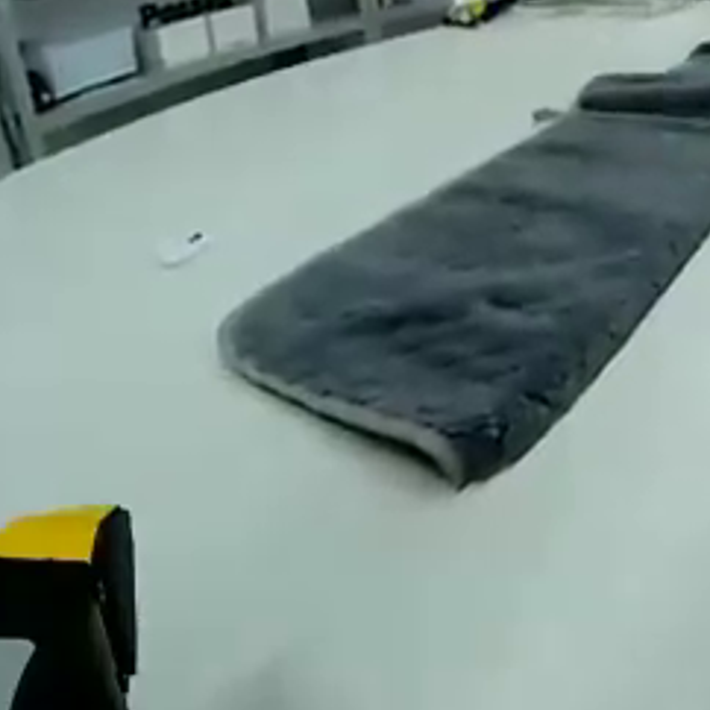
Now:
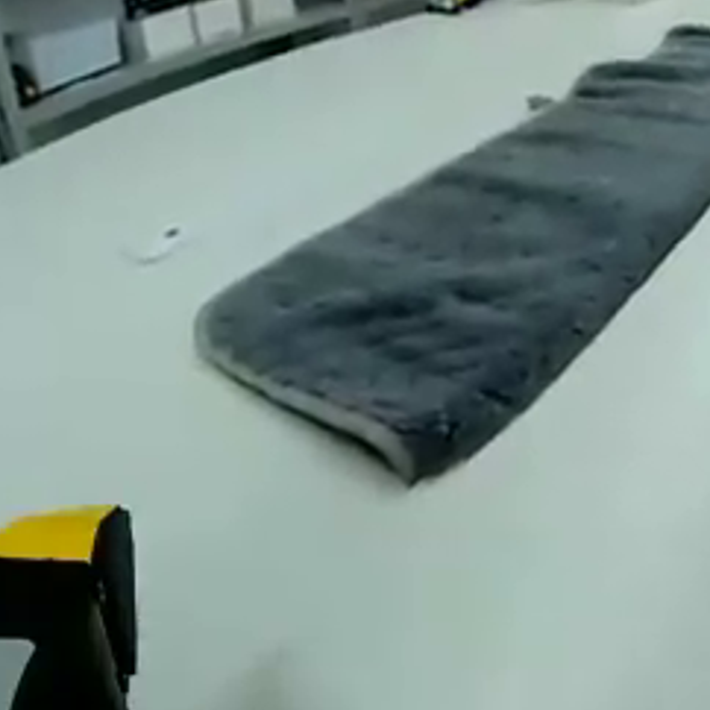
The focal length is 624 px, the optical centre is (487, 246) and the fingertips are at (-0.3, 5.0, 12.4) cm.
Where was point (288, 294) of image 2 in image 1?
[312, 305]
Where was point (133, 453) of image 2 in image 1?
[155, 457]
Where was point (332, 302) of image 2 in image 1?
[360, 311]
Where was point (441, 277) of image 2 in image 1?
[469, 285]
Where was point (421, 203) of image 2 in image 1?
[439, 214]
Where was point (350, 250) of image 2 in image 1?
[372, 260]
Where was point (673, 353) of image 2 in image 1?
[693, 360]
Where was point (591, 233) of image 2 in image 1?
[612, 240]
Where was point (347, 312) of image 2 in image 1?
[377, 320]
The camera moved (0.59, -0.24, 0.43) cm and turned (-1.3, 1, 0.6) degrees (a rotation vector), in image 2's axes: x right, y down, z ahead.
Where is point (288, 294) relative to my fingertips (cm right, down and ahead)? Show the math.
In image 1: (312, 305)
Lens distortion: too large to triangulate
Depth by eye ≈ 28.5 cm
Right of the camera ≈ -9.4 cm
Down from the camera ≈ 2.3 cm
From the fingertips = (right, down, depth) - fingertips = (-9.4, 2.3, 28.5) - (-0.3, 5.0, 12.4) = (-9.1, -2.7, 16.1) cm
Between the fingers? no
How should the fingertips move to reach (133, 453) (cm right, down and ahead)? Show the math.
In image 1: (155, 457)
Lens distortion: too large to triangulate
Depth by eye ≈ 20.4 cm
Right of the camera ≈ -13.7 cm
Down from the camera ≈ 8.0 cm
From the fingertips = (right, down, depth) - fingertips = (-13.7, 8.0, 20.4) - (-0.3, 5.0, 12.4) = (-13.4, 3.0, 8.0) cm
Between the fingers? no
